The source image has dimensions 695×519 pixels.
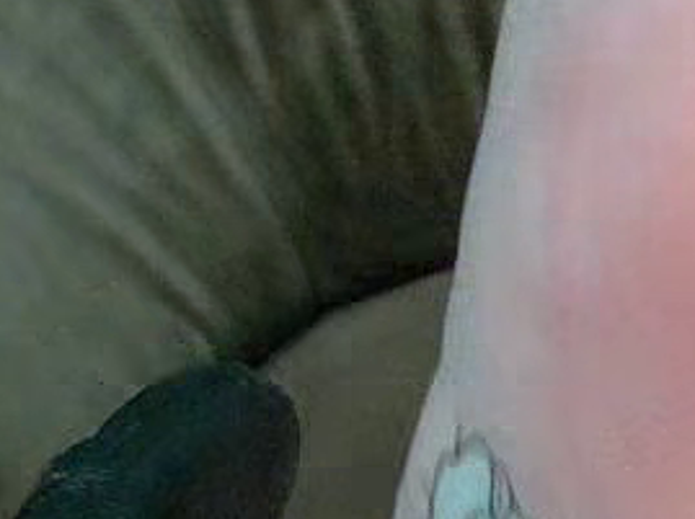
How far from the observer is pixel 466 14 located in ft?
2.133

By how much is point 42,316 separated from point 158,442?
0.486 m

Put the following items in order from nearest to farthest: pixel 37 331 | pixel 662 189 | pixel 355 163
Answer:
1. pixel 662 189
2. pixel 37 331
3. pixel 355 163

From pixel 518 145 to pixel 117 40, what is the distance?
0.892 ft

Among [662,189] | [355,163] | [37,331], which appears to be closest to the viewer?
[662,189]

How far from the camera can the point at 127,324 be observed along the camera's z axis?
0.595 m

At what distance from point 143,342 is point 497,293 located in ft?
0.840

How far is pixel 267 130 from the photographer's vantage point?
25.51 inches

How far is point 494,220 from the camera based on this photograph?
0.417 m

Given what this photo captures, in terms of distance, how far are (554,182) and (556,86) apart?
0.036m

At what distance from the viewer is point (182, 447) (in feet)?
0.262

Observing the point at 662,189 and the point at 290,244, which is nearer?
the point at 662,189

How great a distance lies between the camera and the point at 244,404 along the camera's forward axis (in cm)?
9.1

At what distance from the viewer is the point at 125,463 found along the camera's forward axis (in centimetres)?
7.8

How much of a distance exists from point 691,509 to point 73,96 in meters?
0.379

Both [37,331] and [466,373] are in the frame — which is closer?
[466,373]

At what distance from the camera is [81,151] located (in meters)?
0.579

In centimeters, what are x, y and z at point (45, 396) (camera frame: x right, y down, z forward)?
(-14.4, 6.8, 54.3)

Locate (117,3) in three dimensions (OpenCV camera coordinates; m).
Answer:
(-0.118, -0.134, 0.598)

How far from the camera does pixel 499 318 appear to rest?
1.357 ft

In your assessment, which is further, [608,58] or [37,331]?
[37,331]

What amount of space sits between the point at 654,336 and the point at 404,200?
1.104 ft

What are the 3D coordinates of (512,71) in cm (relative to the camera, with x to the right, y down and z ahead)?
(6.6, -7.4, 41.8)
